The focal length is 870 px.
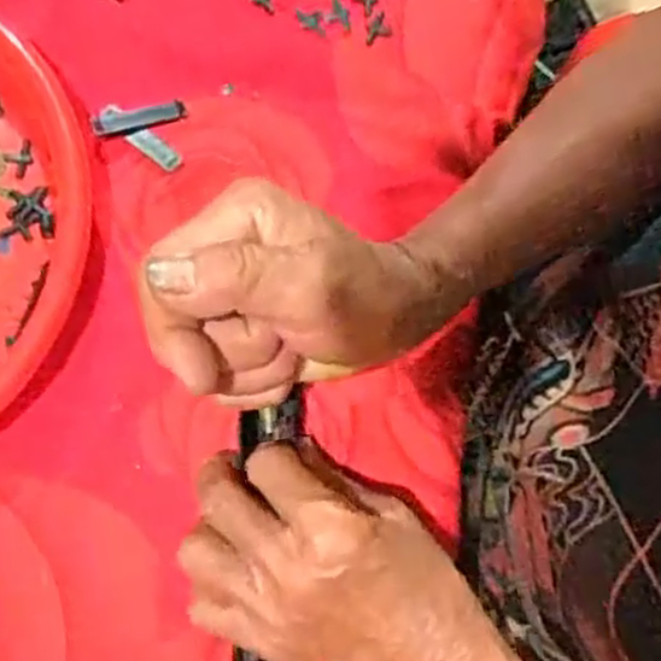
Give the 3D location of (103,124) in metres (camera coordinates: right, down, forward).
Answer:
(-0.108, -0.095, 0.415)

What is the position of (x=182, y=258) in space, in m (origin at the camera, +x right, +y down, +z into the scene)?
(-0.047, -0.022, 0.273)

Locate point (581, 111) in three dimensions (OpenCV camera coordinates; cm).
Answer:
(9.6, -8.3, 37.0)

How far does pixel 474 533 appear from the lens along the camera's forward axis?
395 mm

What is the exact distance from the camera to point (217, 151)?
16.63 inches

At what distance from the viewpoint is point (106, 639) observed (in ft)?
1.113

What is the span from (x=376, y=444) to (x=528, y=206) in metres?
0.117

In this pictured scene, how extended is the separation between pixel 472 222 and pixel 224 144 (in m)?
0.144

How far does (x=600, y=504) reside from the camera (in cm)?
29.1

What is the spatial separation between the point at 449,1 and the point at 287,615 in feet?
1.037

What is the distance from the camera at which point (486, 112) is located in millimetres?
447

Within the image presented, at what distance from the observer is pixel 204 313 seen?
273 millimetres

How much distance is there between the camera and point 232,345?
0.968ft

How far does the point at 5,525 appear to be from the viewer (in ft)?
1.149

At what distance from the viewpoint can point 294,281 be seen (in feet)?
0.896
